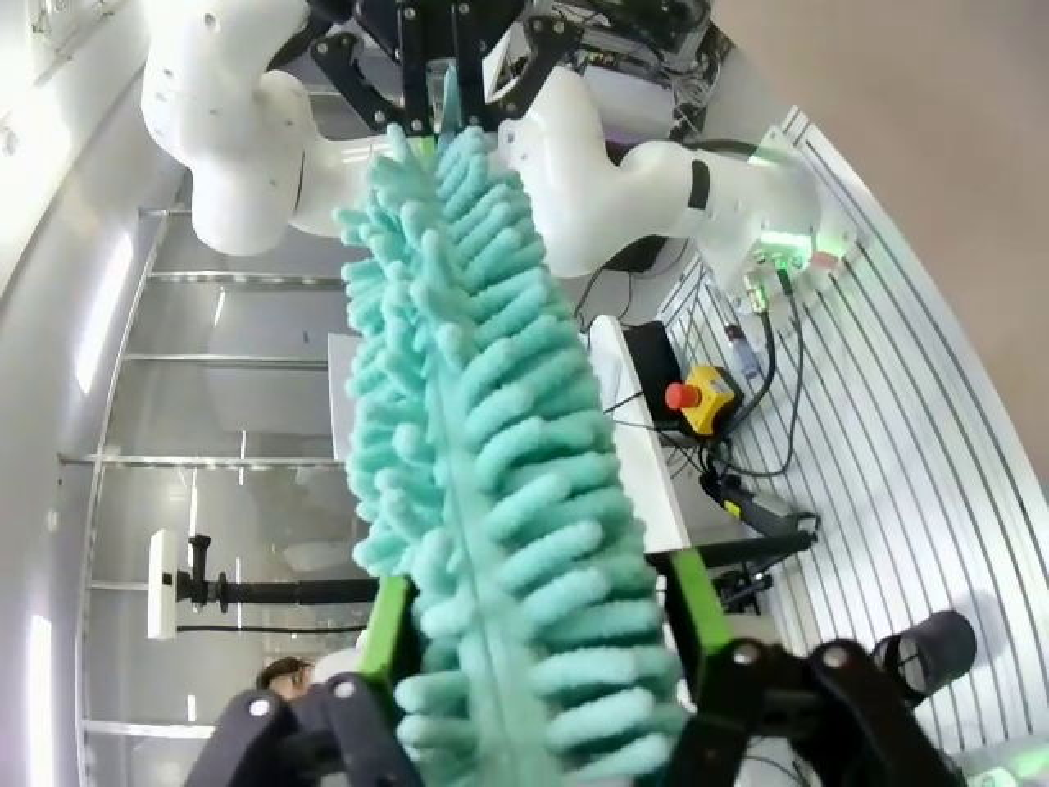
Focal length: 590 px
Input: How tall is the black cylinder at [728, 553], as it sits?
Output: The black cylinder at [728, 553] stands 243 millimetres high.
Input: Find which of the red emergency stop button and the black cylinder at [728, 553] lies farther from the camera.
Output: From the camera's viewpoint, the farther of the red emergency stop button and the black cylinder at [728, 553] is the red emergency stop button.
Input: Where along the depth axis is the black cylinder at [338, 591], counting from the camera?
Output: Along the camera's viewing axis, the black cylinder at [338, 591] is 412 millimetres out.
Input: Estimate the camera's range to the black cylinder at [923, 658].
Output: The camera is separated from the black cylinder at [923, 658] by 438 millimetres.
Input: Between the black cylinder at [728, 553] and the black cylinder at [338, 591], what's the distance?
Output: The straight-line distance between the black cylinder at [728, 553] and the black cylinder at [338, 591] is 358 millimetres.
